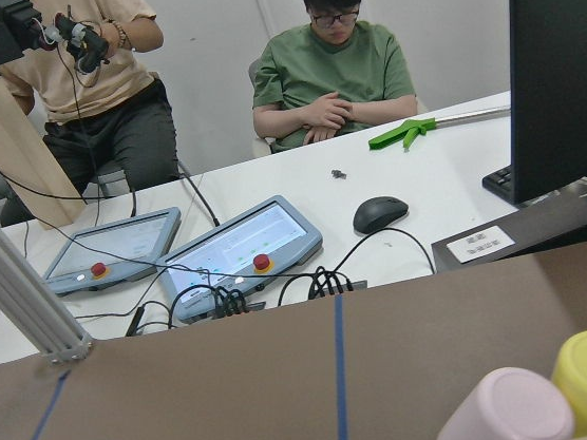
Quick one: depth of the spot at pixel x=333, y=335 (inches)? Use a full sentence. The camera is separated from the spot at pixel x=333, y=335 by 23.3 inches.
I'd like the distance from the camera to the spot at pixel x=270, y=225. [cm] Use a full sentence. In this image, the depth of the spot at pixel x=270, y=225 is roughly 97.2 centimeters.
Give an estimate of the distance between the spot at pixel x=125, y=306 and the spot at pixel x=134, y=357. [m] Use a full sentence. The spot at pixel x=134, y=357 lies at a distance from the spot at pixel x=125, y=306 of about 0.309 meters.
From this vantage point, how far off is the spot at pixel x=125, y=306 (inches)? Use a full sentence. The spot at pixel x=125, y=306 has a depth from the camera of 37.9 inches.
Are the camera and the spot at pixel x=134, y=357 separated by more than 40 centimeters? yes
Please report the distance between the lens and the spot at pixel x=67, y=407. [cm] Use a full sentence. Seen from the camera, the spot at pixel x=67, y=407 lies at a depth of 63.9 centimeters.
